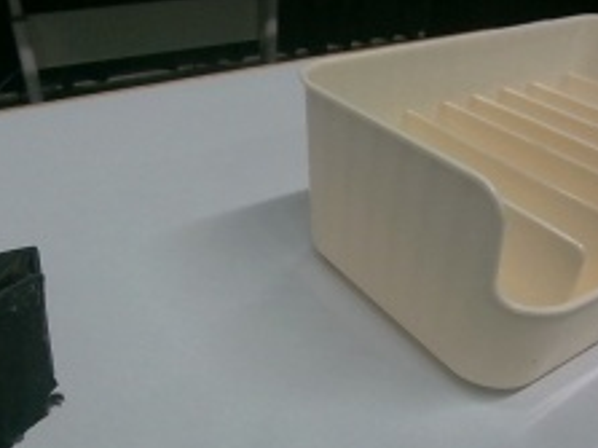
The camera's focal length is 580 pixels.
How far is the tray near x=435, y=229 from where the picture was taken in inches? 8.1
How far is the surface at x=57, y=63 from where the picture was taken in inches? 66.3
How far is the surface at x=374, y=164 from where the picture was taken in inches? 8.7
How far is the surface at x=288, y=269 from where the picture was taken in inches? 11.4
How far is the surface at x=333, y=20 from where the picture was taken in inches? 81.9
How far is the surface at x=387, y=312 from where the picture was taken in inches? 10.5
